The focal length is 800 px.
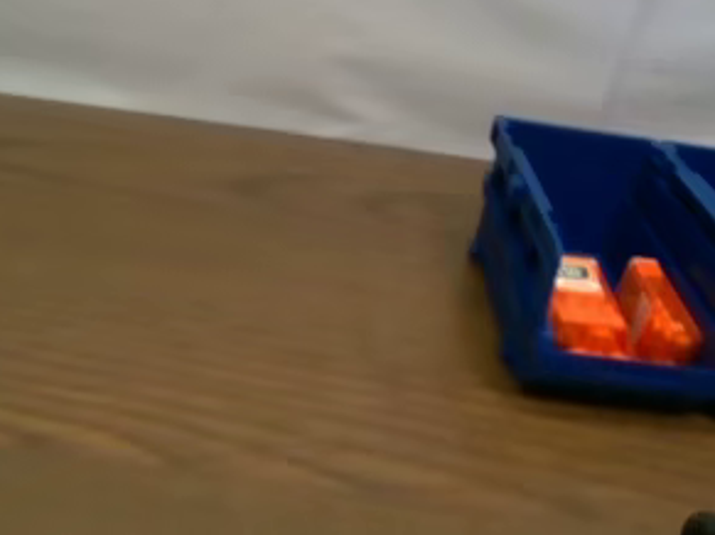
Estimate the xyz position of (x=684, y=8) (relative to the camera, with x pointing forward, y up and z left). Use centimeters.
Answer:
(55.7, 17.4, -21.7)

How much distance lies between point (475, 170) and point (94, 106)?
289 millimetres

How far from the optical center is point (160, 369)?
1.178 feet

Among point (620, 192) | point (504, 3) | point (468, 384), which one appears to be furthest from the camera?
point (504, 3)

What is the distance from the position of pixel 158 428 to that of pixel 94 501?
45 mm

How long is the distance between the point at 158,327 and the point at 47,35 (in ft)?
0.95

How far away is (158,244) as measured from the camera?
44.6 centimetres

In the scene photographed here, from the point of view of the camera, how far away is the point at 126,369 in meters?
0.35

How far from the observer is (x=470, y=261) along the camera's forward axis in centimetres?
48.9

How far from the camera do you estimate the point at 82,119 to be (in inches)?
22.23

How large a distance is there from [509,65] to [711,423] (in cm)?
28.5

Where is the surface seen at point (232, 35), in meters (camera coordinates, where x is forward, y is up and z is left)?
(0.559, 0.165, 0.090)

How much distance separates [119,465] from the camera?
1.013 feet

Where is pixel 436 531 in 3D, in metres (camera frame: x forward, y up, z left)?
(0.312, -0.102, -0.029)

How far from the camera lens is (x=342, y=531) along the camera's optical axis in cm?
30.4

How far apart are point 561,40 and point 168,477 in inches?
16.13

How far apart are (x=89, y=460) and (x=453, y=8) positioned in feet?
1.28

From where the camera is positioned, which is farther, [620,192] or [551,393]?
[620,192]

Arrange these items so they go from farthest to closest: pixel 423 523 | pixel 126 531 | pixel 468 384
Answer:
pixel 468 384 → pixel 423 523 → pixel 126 531

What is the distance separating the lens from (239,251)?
1.487 feet

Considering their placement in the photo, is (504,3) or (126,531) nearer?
(126,531)

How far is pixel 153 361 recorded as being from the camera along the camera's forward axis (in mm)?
363

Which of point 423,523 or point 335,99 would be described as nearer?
point 423,523
